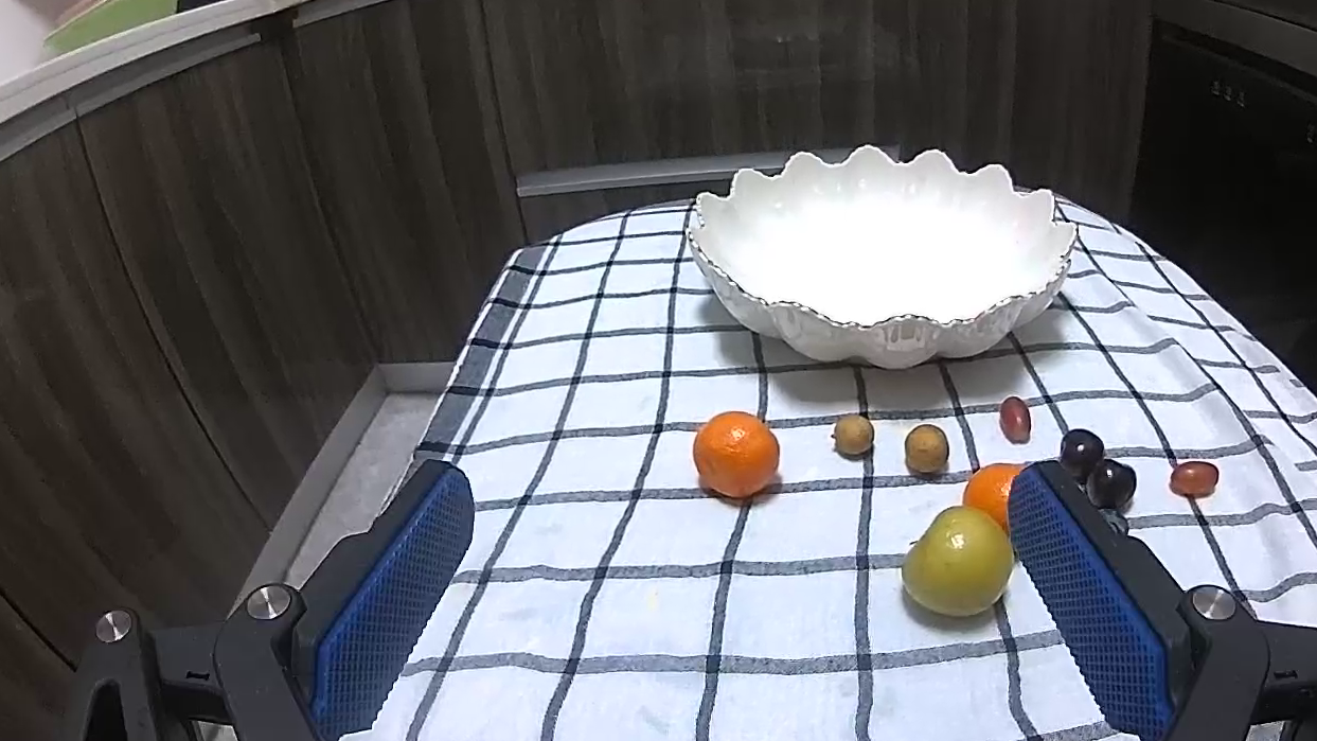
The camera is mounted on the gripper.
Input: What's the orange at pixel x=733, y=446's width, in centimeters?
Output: roughly 4.2 cm
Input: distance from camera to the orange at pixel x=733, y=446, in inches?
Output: roughly 12.2 in
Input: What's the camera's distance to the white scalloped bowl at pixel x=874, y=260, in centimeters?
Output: roughly 53.0 cm
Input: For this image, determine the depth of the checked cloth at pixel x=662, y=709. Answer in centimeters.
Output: roughly 21.9 cm
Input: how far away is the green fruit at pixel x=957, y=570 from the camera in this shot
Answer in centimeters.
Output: roughly 22.8 cm
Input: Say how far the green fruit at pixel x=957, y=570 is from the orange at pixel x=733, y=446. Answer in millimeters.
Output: roughly 125 mm
